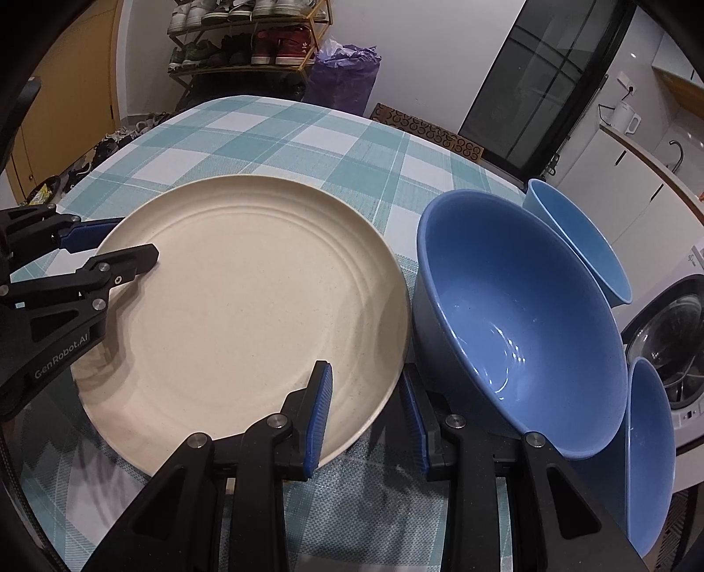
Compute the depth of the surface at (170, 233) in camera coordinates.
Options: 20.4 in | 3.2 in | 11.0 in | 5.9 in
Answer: 5.9 in
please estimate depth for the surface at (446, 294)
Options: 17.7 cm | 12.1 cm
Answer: 17.7 cm
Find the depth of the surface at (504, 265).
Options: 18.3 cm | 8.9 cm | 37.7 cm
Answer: 18.3 cm
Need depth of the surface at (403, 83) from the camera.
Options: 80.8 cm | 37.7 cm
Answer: 80.8 cm
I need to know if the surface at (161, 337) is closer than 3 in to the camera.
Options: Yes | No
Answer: No
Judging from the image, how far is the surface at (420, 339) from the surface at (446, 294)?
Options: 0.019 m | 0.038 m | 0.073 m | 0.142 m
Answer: 0.073 m
